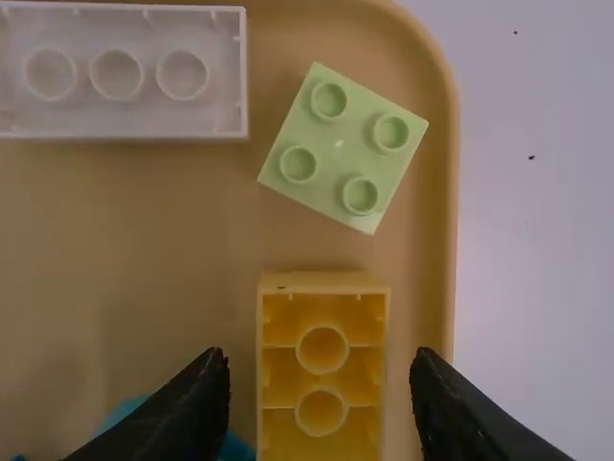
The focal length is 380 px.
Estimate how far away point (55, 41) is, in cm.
9.2
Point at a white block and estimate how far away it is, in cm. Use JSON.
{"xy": [120, 72], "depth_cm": 9.3}
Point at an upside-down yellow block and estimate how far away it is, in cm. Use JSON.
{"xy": [322, 402], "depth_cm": 9.5}
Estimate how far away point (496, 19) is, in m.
0.110
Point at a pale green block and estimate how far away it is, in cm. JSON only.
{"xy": [343, 149], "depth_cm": 9.1}
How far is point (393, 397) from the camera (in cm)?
11.7
